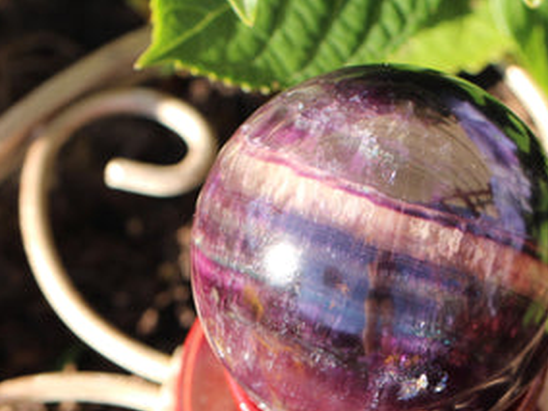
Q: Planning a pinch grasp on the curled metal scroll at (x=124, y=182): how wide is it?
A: It's about 3.7 centimetres across.
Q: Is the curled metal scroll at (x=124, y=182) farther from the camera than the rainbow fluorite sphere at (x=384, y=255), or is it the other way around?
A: The curled metal scroll is further away.
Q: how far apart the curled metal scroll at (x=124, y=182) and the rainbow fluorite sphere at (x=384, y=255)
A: Around 13.3 centimetres, point to point.
